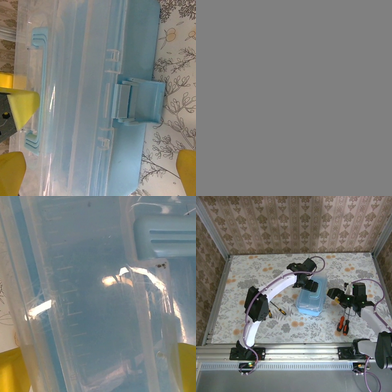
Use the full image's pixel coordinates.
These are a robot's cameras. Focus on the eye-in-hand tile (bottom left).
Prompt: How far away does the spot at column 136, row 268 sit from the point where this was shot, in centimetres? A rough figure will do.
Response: 20 cm

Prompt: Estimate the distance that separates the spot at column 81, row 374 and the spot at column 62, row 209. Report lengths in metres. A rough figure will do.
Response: 0.20 m

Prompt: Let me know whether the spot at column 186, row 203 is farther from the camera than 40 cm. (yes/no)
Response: no

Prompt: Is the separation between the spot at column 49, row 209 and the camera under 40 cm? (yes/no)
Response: yes

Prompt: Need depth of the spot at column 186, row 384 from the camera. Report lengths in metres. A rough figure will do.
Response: 0.08 m

